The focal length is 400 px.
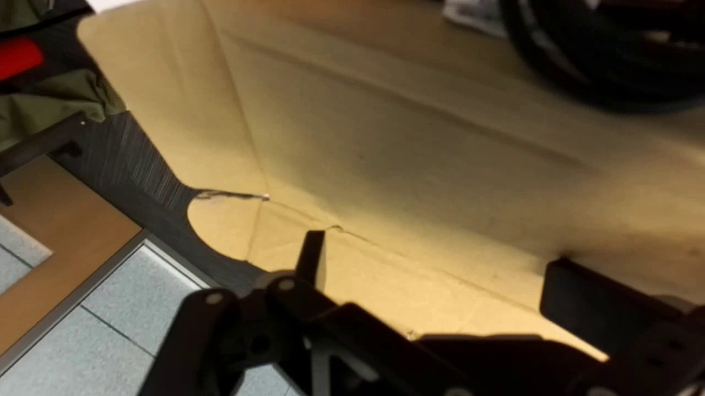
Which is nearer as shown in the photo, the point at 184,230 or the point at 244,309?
the point at 244,309

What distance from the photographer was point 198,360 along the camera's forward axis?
8.6 centimetres

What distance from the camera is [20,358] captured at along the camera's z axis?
5.203ft

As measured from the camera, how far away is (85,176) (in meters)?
1.912

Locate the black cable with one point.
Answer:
(605, 94)

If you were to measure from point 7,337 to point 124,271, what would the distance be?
0.489m

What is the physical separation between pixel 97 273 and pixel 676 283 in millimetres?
2171

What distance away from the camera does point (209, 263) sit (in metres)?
2.011

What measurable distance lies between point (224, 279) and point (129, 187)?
0.625 metres

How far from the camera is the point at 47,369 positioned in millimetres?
1626

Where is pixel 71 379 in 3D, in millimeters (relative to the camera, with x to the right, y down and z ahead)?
(-1164, 738, 1656)

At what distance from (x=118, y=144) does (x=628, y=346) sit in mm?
1897

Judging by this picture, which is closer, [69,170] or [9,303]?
[9,303]

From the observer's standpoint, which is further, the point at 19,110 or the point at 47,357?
the point at 47,357

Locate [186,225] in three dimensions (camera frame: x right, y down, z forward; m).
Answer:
(-0.775, 0.121, 1.851)

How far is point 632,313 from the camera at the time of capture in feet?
0.312

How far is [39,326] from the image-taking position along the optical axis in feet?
5.381

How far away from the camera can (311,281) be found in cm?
12.6
